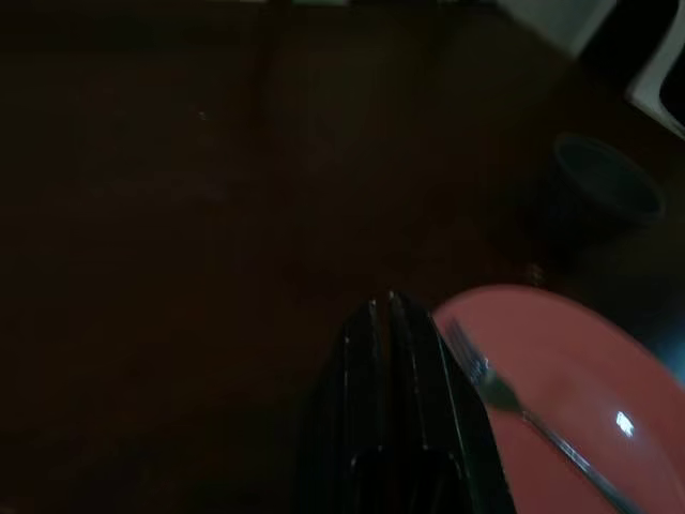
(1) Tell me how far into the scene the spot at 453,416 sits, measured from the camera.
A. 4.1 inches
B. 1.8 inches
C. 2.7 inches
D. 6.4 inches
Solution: C.
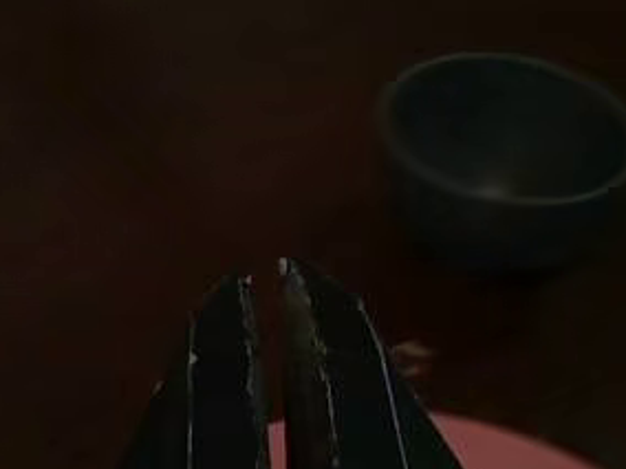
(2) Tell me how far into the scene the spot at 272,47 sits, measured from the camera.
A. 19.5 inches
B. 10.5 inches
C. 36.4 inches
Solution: A.
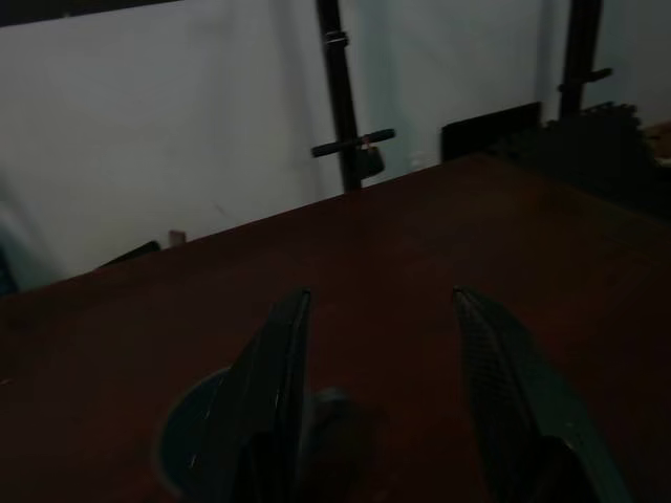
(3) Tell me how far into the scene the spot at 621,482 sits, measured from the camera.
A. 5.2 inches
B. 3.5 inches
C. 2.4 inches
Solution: C.
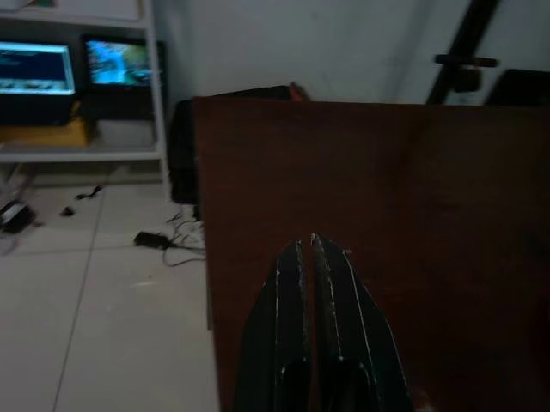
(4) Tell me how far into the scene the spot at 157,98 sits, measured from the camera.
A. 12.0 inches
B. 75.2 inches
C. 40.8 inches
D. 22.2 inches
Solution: C.
